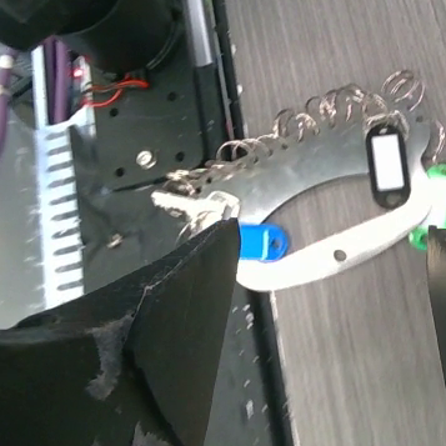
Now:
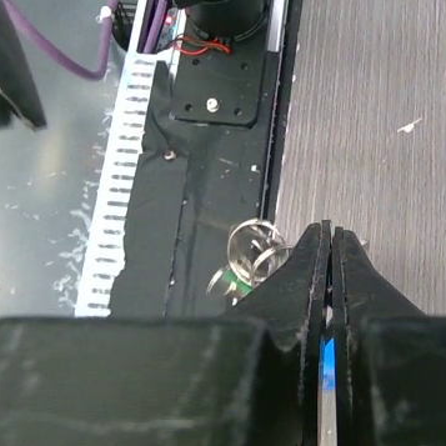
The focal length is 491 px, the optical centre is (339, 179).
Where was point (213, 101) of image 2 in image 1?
[145, 155]
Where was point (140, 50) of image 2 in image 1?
[51, 121]
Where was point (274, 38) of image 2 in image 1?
[201, 48]
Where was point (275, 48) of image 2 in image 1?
[206, 60]
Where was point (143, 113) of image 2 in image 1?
[72, 197]
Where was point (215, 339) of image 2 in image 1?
on the gripper
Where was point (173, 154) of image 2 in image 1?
[118, 237]
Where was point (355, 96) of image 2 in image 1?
[323, 84]
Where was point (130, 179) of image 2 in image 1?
[79, 284]
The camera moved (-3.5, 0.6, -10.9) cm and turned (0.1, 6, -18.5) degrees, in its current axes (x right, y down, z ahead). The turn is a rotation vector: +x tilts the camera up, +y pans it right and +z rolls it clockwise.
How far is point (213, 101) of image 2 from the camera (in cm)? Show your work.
In image 1: (145, 155)
Lens distortion: small
With the camera's turn undone = (145, 155) rotated by (-0.1, -6, 18.5) degrees = (102, 83)
Disparity in x = 102 - 213 = -111 px
Pixels from centre = 102 - 339 = -237 px
Depth = (focal length * move right - pixels from centre * move ahead) / disparity = (491 * (-3.5) - (-237) * (-10.9)) / (-111) = (-1718.5 - 2583.3) / (-111) = -4301.8 / (-111) = 38.8 cm
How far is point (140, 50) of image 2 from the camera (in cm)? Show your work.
In image 1: (51, 121)
Lens distortion: small
With the camera's turn undone = (51, 121) rotated by (-0.1, -6, 18.5) degrees = (15, 15)
Disparity in x = 15 - 140 = -125 px
Pixels from centre = 15 - 339 = -324 px
Depth = (focal length * move right - pixels from centre * move ahead) / disparity = (491 * (-3.5) - (-324) * (-10.9)) / (-125) = (-1718.5 - 3531.6) / (-125) = -5250.1 / (-125) = 42.0 cm
